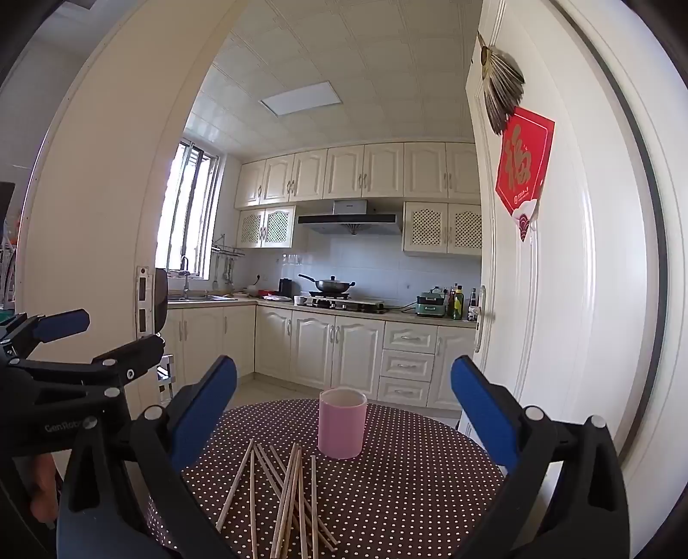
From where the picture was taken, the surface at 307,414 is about 0.55 meters away.
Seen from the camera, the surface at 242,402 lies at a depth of 1.82 meters.
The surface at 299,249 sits 2.72 meters from the camera.
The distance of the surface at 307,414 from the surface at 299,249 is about 2.29 meters.
